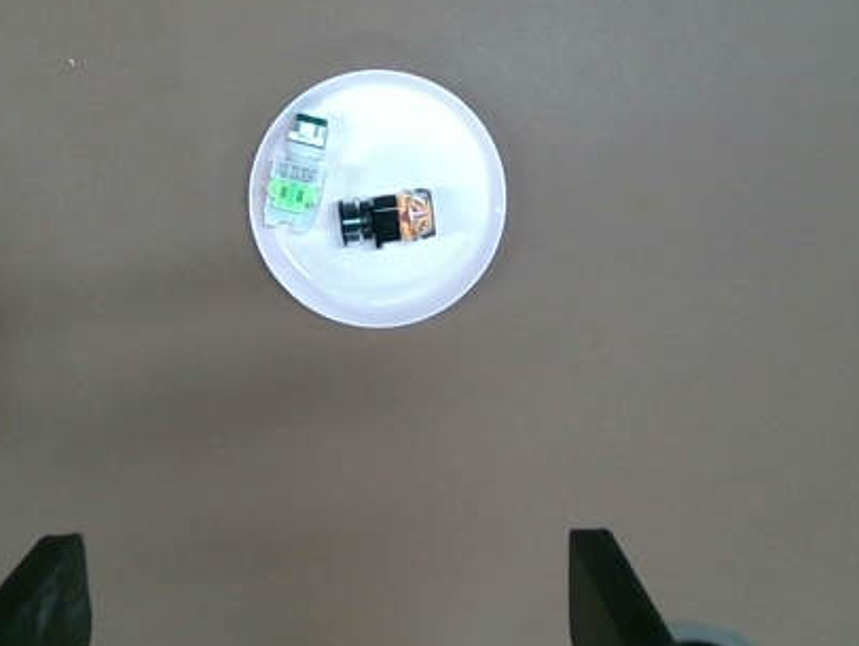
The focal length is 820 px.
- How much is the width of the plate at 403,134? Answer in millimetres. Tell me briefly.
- Roughly 184 mm.
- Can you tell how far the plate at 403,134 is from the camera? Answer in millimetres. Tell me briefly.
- Around 594 mm.
